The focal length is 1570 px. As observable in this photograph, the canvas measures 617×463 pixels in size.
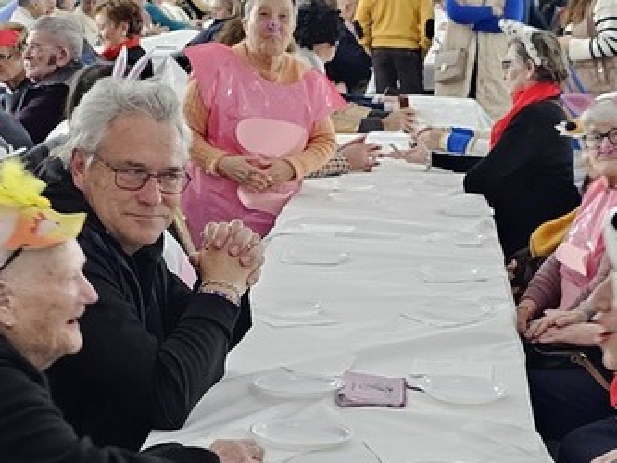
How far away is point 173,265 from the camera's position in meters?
3.83

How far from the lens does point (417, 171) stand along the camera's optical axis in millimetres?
6653

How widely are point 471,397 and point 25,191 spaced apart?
94 cm

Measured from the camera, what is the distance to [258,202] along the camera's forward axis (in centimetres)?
530

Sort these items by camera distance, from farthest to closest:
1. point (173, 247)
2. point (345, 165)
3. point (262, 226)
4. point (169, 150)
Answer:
point (345, 165) → point (262, 226) → point (173, 247) → point (169, 150)

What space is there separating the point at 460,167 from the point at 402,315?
3053mm

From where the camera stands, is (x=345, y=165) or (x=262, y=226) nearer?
(x=262, y=226)

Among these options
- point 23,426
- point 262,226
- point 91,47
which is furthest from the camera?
point 91,47

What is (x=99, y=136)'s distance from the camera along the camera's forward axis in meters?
3.19

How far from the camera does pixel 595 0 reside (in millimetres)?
7726

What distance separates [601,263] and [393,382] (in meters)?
1.36

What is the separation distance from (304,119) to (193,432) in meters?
2.88

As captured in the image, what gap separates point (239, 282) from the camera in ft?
10.3

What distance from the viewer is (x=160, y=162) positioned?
125 inches

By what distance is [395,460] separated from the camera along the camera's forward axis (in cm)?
253

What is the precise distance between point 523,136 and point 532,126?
0.05 m

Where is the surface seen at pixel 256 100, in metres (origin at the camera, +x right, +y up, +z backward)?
(-0.18, 0.45, -5.38)

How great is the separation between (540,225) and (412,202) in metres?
0.47

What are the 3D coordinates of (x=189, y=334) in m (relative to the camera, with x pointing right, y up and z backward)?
(-0.22, -0.19, -2.92)

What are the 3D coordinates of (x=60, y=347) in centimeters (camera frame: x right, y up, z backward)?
(-38, -18, -243)

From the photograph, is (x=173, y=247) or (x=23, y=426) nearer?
(x=23, y=426)

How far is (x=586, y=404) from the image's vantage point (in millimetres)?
4134

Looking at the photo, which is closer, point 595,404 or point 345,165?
point 595,404
